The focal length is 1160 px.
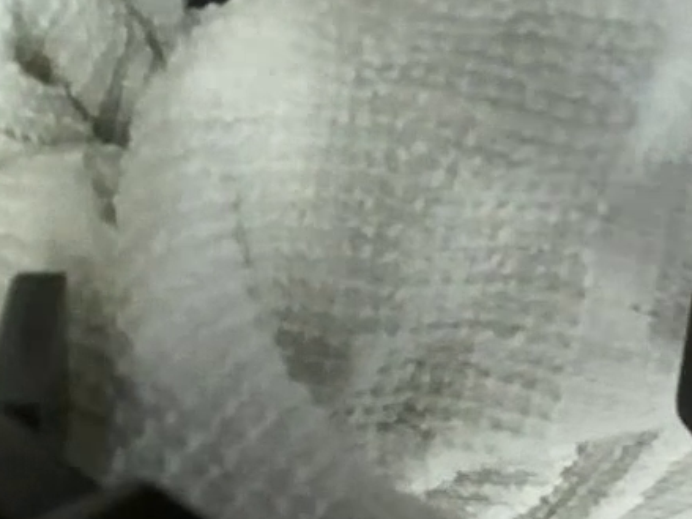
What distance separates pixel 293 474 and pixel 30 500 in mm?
44

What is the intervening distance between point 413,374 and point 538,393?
1.8 centimetres

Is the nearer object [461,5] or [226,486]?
[226,486]

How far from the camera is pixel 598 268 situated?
168 mm

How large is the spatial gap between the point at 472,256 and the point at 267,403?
1.51 inches

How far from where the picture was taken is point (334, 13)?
0.516ft

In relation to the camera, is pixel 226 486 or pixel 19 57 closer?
pixel 226 486

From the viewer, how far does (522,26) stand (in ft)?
0.520

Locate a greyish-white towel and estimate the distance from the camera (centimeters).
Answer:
[409,119], 15.7 centimeters

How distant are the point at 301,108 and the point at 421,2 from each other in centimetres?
2.2

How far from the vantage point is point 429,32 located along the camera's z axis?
0.517 ft

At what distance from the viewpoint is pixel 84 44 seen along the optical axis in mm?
172

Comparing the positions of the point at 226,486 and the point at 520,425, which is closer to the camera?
the point at 226,486

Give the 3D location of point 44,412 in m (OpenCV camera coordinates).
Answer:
(-0.033, 0.017, 0.124)

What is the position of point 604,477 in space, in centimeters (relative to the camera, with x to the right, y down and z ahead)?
(3.9, 3.4, 19.4)

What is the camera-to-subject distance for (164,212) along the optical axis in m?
0.152

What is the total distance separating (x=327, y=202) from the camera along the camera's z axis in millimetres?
156

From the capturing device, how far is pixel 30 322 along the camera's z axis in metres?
0.137
